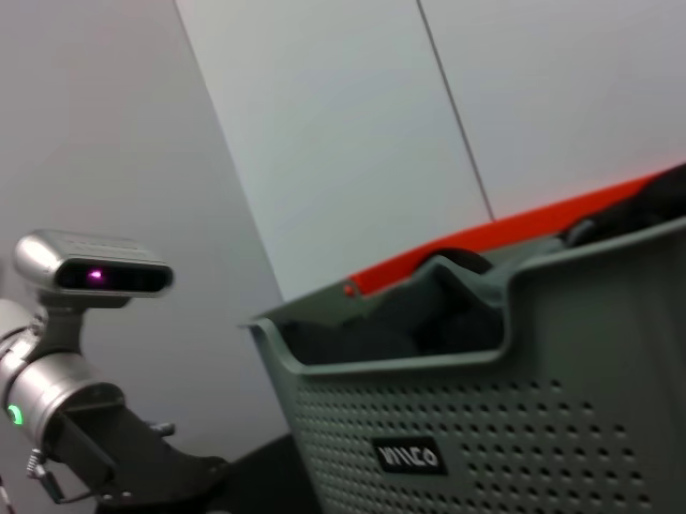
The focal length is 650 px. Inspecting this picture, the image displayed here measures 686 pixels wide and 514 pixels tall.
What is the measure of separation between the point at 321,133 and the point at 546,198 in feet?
1.018

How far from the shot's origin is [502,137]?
2.050 ft

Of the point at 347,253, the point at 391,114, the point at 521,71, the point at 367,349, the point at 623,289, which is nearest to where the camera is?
the point at 623,289

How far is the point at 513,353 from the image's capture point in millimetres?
284

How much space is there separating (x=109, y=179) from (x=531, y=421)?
661mm

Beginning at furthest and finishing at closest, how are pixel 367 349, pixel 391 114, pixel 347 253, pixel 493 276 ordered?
pixel 347 253 → pixel 391 114 → pixel 493 276 → pixel 367 349

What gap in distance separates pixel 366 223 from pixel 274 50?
243 mm

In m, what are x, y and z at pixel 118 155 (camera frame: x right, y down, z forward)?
(-0.291, -0.129, 0.820)

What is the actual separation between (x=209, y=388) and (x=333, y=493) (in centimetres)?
41.5

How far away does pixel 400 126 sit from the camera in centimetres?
71.1

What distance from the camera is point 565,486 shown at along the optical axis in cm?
29.2

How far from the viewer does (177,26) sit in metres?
0.904

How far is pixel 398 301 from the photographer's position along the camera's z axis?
45.9cm

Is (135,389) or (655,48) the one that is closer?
(655,48)

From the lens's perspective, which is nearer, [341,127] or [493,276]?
[493,276]

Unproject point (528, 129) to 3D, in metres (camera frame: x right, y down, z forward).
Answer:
(0.165, -0.120, 0.603)

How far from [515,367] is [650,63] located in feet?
1.132

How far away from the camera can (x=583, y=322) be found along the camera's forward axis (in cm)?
25.8

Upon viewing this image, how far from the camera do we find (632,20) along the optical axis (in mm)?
515

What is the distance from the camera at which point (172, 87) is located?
0.884m

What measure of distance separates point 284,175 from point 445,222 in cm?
27.1

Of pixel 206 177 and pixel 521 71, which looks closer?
pixel 521 71

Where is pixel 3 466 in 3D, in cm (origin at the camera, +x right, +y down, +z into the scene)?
(-36.0, 21.7, 68.1)
